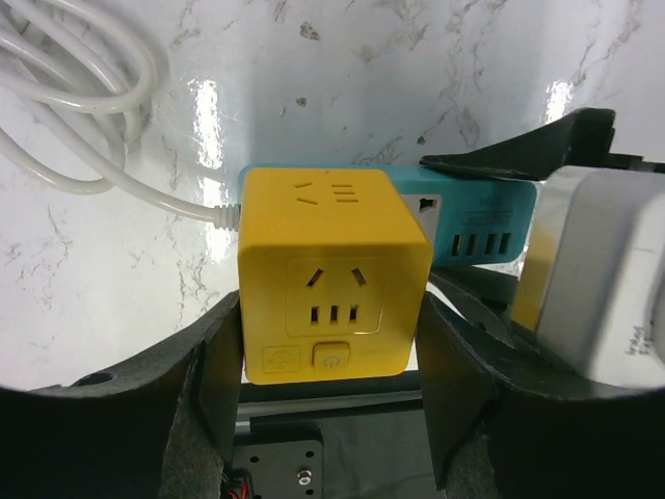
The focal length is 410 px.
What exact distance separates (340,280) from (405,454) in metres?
0.260

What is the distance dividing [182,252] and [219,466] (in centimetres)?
15.4

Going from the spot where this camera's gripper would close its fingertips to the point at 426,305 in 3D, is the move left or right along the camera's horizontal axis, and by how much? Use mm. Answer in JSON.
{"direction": "right", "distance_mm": 31}

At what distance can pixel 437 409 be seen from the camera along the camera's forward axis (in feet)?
0.392

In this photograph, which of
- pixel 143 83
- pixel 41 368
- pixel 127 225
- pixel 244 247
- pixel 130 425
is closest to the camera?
pixel 130 425

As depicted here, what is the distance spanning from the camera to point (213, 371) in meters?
0.102

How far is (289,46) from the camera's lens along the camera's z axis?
0.676 feet

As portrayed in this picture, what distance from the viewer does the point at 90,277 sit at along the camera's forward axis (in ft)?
0.778

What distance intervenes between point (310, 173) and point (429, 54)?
0.114 metres

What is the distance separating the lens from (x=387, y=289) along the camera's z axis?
12.5cm

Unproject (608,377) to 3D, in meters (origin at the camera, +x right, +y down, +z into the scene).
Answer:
(0.050, 0.023, 0.074)

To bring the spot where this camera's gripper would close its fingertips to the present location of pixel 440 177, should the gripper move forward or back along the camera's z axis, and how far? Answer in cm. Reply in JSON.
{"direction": "forward", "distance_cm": 5.6}

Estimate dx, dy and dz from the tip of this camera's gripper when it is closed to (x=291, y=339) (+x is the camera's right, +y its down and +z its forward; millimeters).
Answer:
(-13, 9, -20)

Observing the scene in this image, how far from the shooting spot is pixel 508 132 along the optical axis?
0.784 ft

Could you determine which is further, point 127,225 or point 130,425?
point 127,225

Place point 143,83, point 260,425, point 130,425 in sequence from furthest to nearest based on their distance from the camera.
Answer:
point 260,425 → point 143,83 → point 130,425

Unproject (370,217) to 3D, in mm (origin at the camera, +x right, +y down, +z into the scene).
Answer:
(10, -11, 130)

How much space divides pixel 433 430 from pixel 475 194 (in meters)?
0.125

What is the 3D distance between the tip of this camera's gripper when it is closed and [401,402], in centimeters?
19.7

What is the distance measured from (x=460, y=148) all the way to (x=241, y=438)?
0.816 feet

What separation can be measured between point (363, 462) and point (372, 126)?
253 mm

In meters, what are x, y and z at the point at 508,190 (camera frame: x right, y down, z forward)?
(0.089, -0.032, 0.213)

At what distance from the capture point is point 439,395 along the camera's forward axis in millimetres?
119

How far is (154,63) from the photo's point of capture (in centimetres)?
20.1

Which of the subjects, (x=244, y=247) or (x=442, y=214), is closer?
(x=244, y=247)

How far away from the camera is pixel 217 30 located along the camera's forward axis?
7.84 inches
